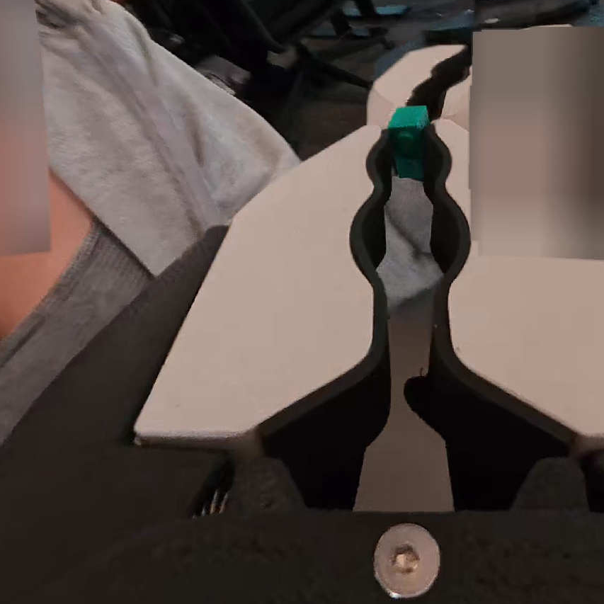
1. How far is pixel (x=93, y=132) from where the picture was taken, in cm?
The depth is 37.8 cm.
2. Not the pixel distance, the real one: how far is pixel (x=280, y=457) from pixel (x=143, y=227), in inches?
Looks like 13.1 in.
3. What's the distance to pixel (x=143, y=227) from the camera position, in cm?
Close to 38.5 cm.
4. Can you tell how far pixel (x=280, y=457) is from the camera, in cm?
Pixel (x=280, y=457) sits about 7.3 cm away.
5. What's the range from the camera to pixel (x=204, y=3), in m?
The depth is 1.937 m.
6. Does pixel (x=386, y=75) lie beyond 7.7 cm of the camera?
yes
